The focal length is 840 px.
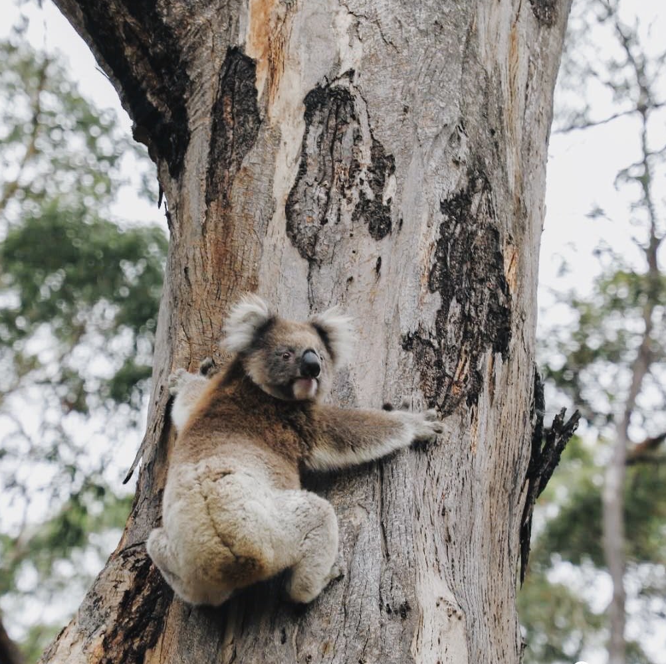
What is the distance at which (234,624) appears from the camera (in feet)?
10.2

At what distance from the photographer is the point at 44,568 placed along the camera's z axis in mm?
14765

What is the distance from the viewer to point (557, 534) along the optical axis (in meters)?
15.9

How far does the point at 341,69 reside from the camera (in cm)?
423

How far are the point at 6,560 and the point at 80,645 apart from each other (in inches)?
412

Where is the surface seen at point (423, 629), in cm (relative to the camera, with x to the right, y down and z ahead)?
(31, 103, 292)

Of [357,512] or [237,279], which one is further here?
[237,279]

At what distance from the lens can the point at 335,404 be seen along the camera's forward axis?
3.90 meters

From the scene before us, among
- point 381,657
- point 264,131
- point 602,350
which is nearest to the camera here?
point 381,657

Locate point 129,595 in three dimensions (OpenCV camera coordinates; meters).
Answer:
(-0.85, 1.11, 3.53)

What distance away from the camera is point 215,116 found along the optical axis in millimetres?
4381

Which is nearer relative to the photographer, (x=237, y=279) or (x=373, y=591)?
(x=373, y=591)

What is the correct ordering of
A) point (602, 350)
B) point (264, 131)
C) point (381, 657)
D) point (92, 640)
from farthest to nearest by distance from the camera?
point (602, 350) > point (264, 131) > point (92, 640) > point (381, 657)

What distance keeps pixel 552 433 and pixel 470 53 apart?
2.01 metres

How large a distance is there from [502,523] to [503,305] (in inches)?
38.5

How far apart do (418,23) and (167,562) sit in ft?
9.56

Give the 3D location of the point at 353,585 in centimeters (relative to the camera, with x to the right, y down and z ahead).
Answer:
(7, 90, 298)

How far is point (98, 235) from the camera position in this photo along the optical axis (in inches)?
422

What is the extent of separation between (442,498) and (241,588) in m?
0.86

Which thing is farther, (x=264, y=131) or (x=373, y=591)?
(x=264, y=131)

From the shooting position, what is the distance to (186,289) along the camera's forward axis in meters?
4.18

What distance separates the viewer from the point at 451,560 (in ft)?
10.6

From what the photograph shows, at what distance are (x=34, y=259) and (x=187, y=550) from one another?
27.7 feet
